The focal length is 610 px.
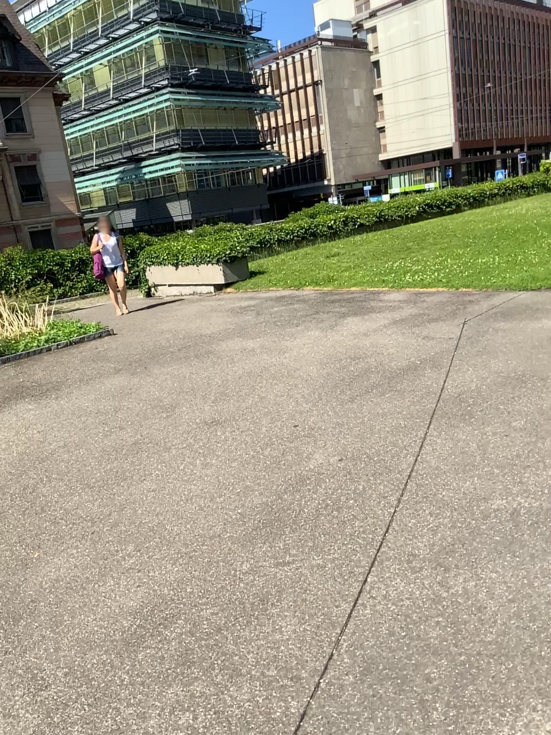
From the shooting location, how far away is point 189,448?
3.81 meters

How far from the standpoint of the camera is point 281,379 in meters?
4.84

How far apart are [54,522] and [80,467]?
66 centimetres

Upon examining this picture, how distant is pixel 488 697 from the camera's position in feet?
5.51

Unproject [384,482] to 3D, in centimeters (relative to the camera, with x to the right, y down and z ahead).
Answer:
(54, 60, 298)

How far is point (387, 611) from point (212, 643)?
61 centimetres

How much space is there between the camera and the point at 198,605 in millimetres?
2279

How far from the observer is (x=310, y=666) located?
6.22ft

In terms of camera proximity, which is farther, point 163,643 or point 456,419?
point 456,419

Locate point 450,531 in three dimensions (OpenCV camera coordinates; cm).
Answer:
(72, 70, 249)

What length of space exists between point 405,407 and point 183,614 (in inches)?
83.6

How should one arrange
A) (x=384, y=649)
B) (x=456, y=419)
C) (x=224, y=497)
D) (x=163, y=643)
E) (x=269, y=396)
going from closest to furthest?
1. (x=384, y=649)
2. (x=163, y=643)
3. (x=224, y=497)
4. (x=456, y=419)
5. (x=269, y=396)

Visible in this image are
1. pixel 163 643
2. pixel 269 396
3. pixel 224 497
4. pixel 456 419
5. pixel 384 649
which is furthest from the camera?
pixel 269 396

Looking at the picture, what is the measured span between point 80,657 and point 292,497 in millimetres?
1215

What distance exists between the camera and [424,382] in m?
4.31

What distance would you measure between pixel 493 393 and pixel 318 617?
7.53 feet

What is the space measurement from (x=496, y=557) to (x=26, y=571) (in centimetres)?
200

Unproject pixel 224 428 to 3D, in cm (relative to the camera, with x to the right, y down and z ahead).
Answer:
(-33, 45, 405)

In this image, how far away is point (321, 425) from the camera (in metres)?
3.84

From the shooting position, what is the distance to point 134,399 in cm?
491

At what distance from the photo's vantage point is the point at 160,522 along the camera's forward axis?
9.66 feet
